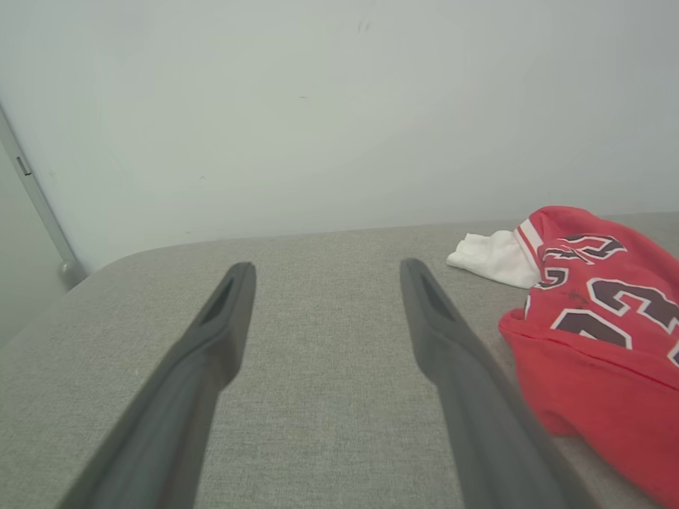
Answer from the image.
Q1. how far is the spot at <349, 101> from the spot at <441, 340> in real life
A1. 57.5 cm

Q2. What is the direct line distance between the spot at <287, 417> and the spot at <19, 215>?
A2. 73.0 cm

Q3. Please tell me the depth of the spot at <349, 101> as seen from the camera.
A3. 58.4 cm

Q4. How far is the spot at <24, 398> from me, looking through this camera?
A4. 29.0 cm

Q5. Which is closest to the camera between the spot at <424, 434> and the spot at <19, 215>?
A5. the spot at <424, 434>

